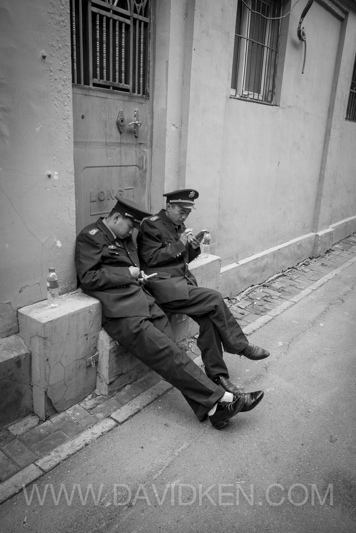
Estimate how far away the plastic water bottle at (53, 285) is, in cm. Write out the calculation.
Endpoints: (51, 268), (54, 307)
Actual size ≈ 32.8 cm
Size in the image = √((54 − 51)² + (307 − 268)²) = 39 px
Focal length ≈ 420 px
Distance from the camera = focal length × actual size ÷ size in the image = 420 × 32.8 ÷ 39 = 353.2 cm
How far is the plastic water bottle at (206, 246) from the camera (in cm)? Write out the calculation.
Endpoints: (207, 231), (204, 258)
Actual size ≈ 33.2 cm
Size in the image = √((207 − 204)² + (258 − 231)²) = 27 px
Distance from the camera = focal length × actual size ÷ size in the image = 420 × 33.2 ÷ 27 = 516.4 cm
